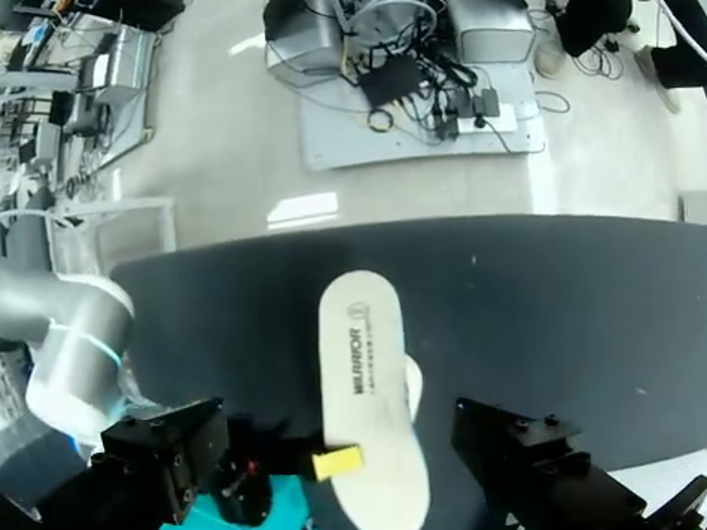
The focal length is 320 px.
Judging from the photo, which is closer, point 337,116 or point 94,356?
point 94,356

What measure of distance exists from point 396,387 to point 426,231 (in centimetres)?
16.9

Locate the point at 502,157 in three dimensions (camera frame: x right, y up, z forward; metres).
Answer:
(0.491, 0.365, 0.917)

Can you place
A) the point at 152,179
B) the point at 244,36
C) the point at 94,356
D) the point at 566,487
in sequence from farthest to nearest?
the point at 152,179
the point at 244,36
the point at 94,356
the point at 566,487

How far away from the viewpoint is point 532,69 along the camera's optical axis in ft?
2.636

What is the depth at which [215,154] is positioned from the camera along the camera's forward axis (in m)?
1.252

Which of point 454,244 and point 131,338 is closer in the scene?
point 454,244

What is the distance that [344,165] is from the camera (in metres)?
1.025

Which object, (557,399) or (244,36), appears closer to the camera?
(557,399)

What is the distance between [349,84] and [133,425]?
1097 millimetres

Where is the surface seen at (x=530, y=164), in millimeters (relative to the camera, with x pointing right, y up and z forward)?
(586, 345, 890)

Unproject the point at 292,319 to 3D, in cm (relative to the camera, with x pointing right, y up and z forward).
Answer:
(-7.7, -6.9, 39.1)

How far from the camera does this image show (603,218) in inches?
10.18

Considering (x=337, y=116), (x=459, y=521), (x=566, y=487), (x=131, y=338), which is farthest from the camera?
(x=337, y=116)

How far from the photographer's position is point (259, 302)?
1.322ft

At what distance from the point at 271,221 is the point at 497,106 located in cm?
91.6

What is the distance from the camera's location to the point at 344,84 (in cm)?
95.6

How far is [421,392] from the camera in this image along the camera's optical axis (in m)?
0.350

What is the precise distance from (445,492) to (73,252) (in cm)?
278.3

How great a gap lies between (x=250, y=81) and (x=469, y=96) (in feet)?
2.944

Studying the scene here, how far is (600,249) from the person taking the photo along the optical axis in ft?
0.864

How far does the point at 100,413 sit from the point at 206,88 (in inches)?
58.77

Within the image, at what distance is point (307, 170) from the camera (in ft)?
3.709
